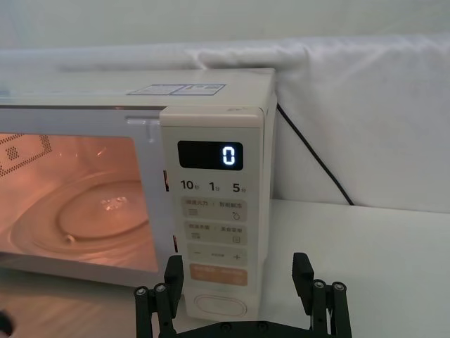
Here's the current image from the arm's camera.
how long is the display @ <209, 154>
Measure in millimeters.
52 mm.
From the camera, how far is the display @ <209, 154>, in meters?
0.220 m.
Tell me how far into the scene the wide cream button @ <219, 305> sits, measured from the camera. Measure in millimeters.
299 mm.
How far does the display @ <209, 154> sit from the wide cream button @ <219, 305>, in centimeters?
17.7 cm.
